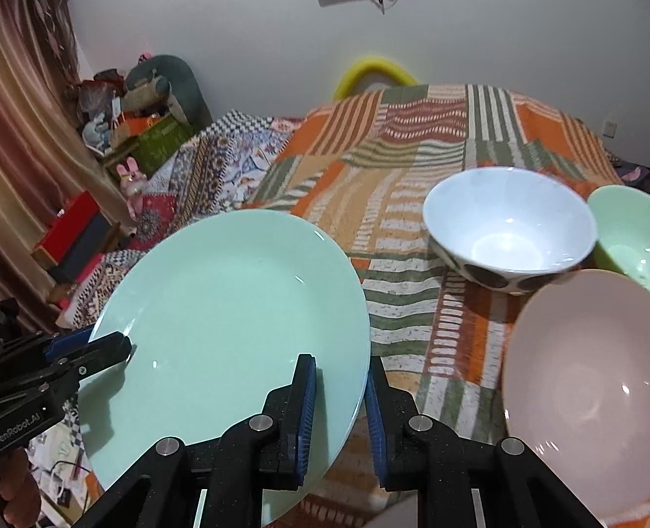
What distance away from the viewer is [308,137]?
0.648 m

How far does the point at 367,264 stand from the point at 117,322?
220mm

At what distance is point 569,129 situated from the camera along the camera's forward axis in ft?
1.446

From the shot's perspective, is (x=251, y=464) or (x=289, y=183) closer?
(x=251, y=464)

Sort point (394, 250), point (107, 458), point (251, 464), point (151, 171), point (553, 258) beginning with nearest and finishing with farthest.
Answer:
point (251, 464)
point (107, 458)
point (553, 258)
point (394, 250)
point (151, 171)

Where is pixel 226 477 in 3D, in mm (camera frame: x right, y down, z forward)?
(-23, 47, 53)

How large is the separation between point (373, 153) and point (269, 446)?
472 millimetres

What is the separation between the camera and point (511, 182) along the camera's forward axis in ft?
0.786

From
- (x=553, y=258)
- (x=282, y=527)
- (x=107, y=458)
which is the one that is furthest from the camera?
(x=553, y=258)

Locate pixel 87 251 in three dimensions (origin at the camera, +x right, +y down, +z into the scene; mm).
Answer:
(-801, -63, 796)

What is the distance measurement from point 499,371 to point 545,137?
1.576 feet

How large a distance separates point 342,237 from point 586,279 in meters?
0.237

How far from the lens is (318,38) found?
112.2cm

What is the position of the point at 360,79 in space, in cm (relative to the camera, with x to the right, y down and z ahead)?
(15.4, -86.7, 123.1)

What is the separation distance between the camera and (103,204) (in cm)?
133.2

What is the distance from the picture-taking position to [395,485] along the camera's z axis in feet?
0.194

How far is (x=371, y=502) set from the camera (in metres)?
0.149

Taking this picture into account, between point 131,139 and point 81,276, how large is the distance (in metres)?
0.800

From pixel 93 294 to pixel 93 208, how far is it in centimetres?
40.0

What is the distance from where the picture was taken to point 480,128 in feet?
1.508

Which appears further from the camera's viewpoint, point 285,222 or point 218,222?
point 218,222

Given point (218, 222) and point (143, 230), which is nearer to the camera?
point (218, 222)

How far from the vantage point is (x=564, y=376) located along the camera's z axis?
0.154m
